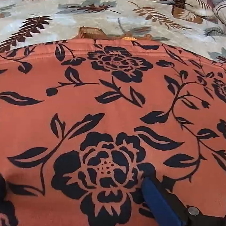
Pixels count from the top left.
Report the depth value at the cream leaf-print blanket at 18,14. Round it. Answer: 30 centimeters
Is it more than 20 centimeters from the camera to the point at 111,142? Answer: nope
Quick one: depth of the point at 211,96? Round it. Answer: 18 centimeters
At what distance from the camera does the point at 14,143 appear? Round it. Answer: 11 centimeters
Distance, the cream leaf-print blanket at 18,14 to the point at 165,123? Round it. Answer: 40 centimeters
